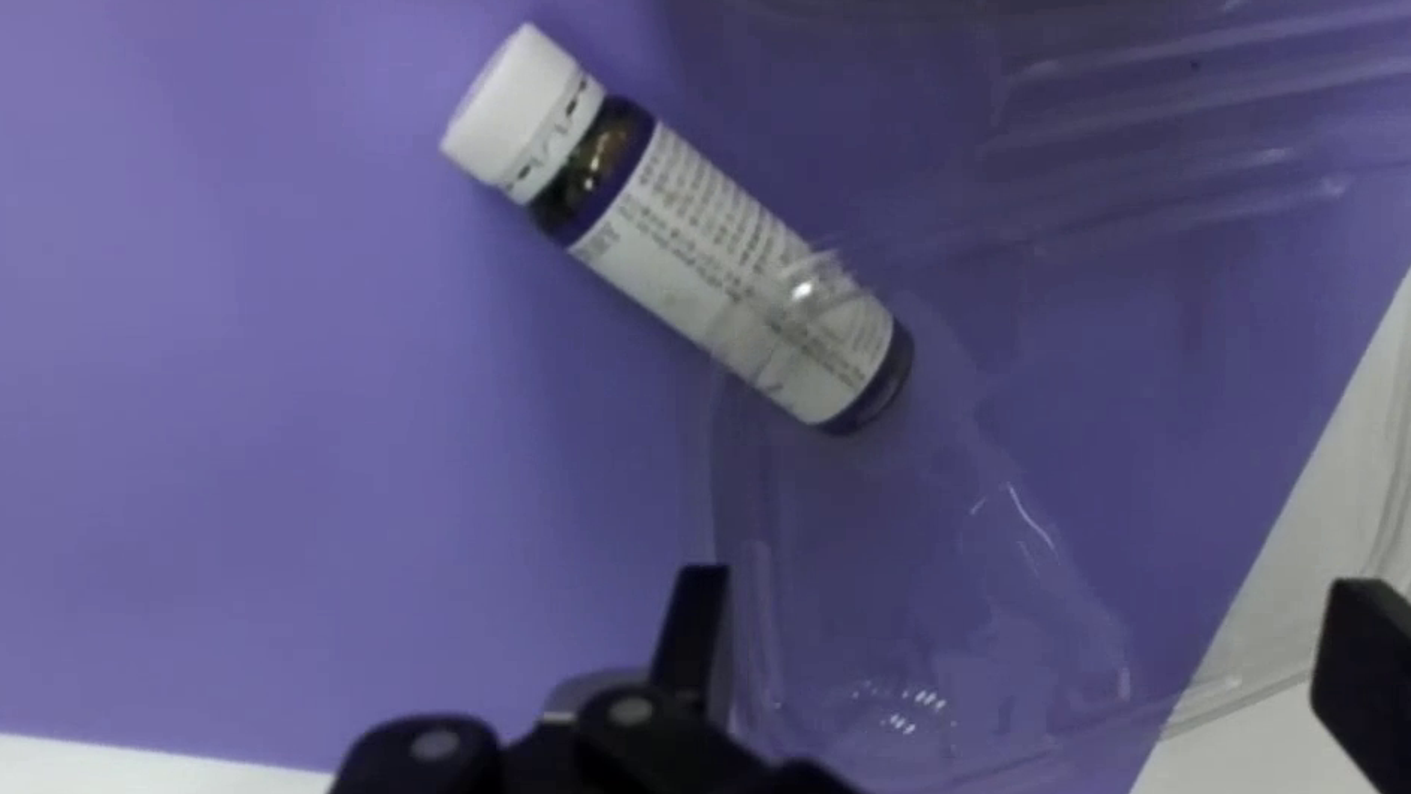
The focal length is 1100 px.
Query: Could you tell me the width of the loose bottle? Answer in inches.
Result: Probably around 0.9 inches.
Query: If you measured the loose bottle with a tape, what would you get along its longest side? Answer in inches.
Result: It's 3.1 inches long.
